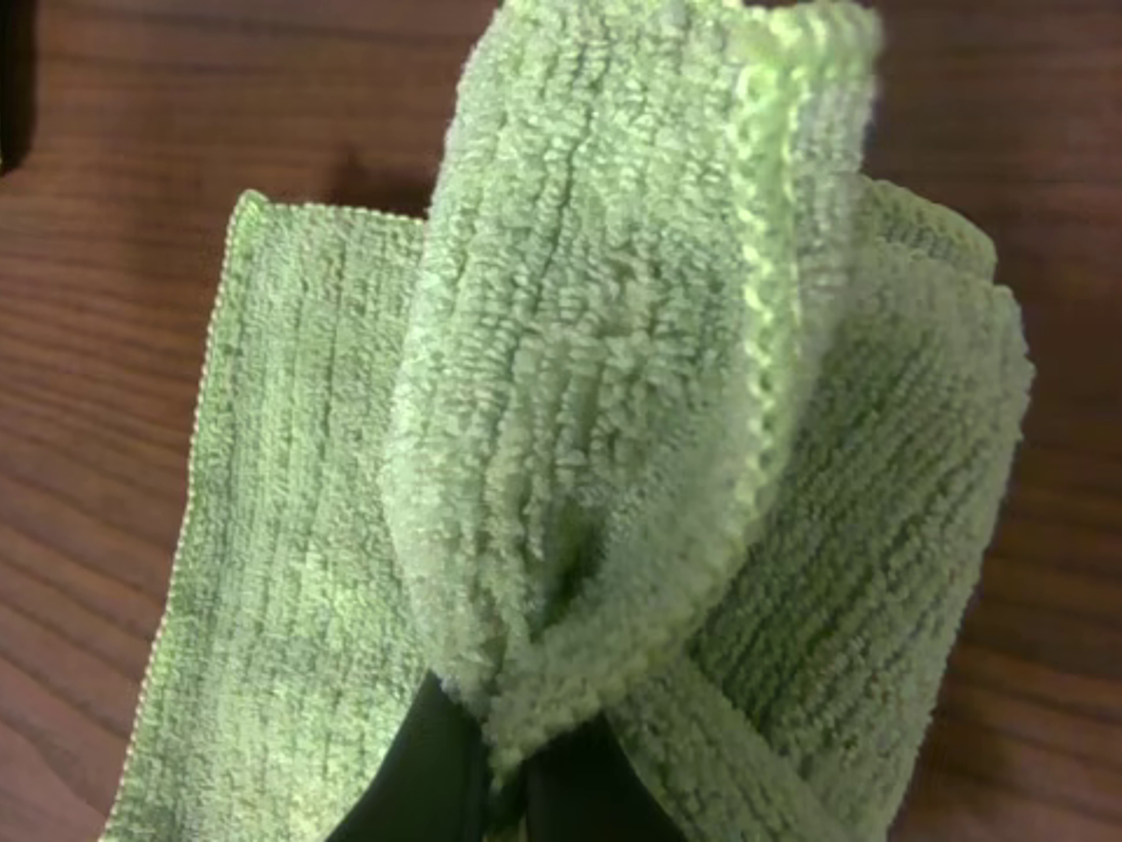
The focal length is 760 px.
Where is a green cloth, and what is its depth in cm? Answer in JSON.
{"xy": [608, 412], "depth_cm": 8.5}
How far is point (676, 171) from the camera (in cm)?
8.3
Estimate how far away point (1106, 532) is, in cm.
11.3
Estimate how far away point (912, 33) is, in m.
0.130
